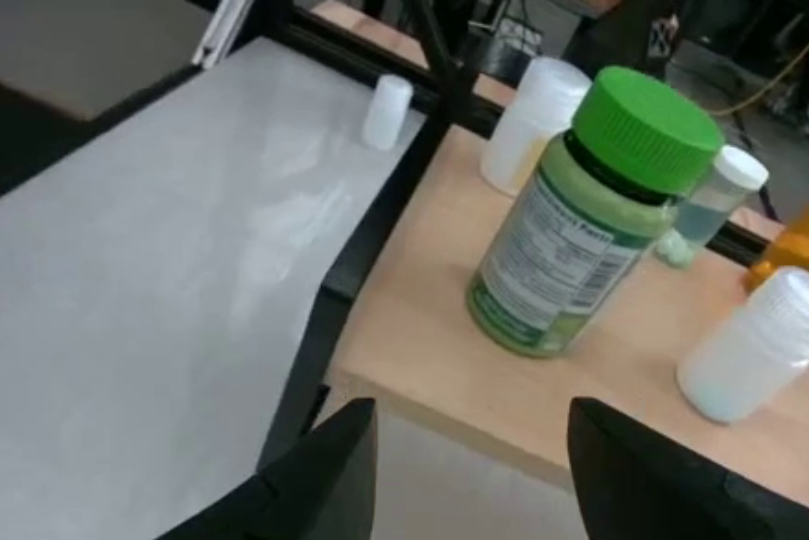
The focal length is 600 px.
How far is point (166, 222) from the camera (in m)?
0.413
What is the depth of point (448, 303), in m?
0.231
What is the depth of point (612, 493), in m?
0.086
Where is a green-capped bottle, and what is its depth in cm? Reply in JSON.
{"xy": [594, 211], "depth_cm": 18.1}
